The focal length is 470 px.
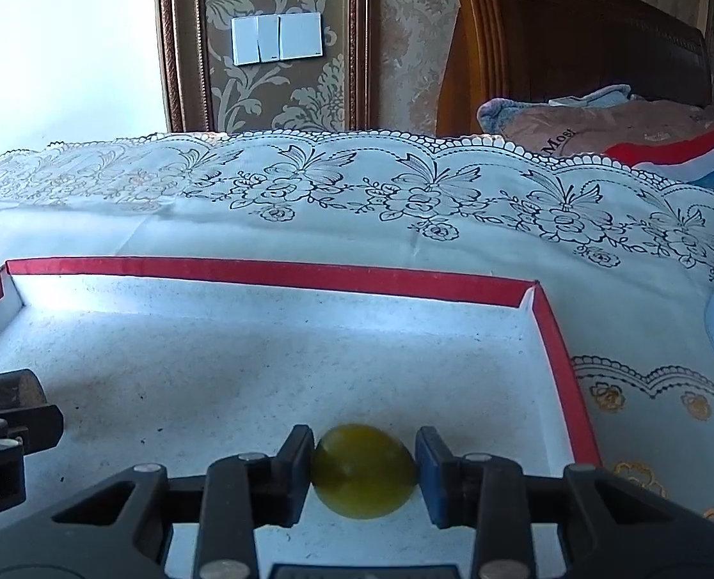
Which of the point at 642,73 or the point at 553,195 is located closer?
the point at 553,195

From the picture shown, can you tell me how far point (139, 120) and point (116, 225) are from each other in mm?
508

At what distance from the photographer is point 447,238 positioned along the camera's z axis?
0.324 metres

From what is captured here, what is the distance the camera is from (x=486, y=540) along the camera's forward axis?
2.46 inches

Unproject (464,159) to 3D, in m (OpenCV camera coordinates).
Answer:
(0.105, -0.130, 0.453)

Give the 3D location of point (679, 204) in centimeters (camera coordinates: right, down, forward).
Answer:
(32.8, -9.3, 40.2)

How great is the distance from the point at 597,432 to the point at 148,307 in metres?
0.236

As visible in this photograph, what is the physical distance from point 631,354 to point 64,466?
0.284 metres

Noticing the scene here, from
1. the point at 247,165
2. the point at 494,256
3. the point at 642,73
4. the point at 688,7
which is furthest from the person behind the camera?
the point at 688,7

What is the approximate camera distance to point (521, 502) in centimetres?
7.2

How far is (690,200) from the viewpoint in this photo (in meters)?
0.407

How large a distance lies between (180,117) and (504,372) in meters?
0.737

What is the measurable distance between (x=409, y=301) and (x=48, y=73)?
78.9 centimetres

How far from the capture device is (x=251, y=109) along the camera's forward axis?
825mm

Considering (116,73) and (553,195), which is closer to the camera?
(553,195)

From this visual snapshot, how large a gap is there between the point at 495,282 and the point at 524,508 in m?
0.163

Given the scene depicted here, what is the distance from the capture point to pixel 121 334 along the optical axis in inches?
9.31

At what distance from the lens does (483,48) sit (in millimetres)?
934

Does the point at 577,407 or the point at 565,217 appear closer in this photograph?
the point at 577,407

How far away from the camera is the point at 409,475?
0.124 m

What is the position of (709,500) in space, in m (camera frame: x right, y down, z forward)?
(0.152, 0.088, 0.148)

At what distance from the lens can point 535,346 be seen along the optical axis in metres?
0.209

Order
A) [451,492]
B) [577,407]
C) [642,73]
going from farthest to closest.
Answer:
[642,73], [577,407], [451,492]
